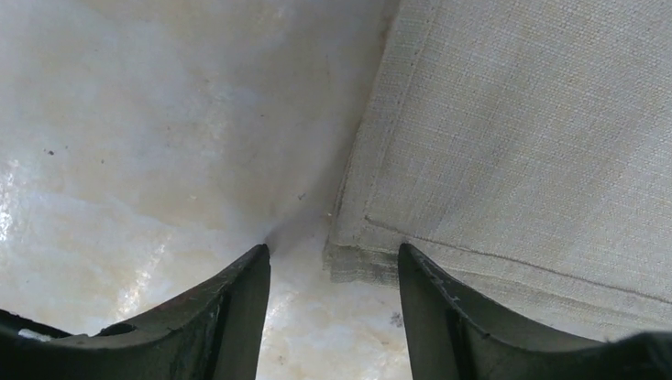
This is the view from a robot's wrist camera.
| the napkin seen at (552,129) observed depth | 0.132 metres |
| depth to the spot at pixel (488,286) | 0.162 metres |
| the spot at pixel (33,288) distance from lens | 0.156 metres |
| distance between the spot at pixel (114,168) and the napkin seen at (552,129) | 0.148 metres |
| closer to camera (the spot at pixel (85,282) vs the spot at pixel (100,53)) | the spot at pixel (100,53) |
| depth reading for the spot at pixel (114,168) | 0.134 metres |
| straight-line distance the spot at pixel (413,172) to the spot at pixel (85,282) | 0.133 metres |
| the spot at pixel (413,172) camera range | 0.138 metres |
